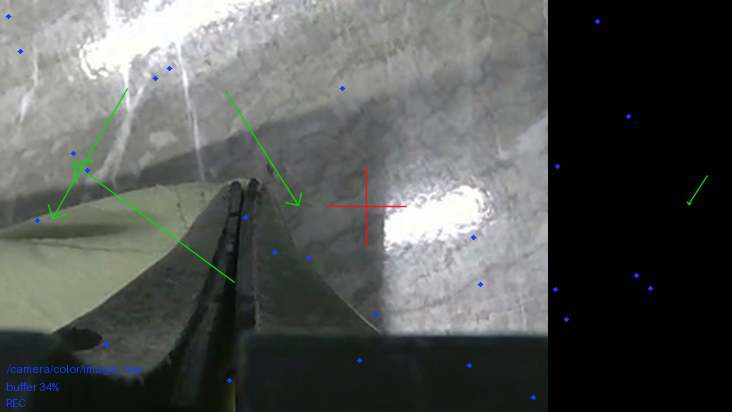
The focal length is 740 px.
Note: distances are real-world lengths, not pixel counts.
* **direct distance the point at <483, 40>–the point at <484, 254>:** 0.058 meters.
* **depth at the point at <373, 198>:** 0.205 meters.
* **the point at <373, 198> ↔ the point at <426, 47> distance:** 0.045 meters.
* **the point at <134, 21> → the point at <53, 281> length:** 0.088 meters.
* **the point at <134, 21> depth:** 0.210 meters.
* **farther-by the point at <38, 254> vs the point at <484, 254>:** 0.041 meters.
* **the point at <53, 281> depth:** 0.241 meters.
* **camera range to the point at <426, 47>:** 0.183 meters.
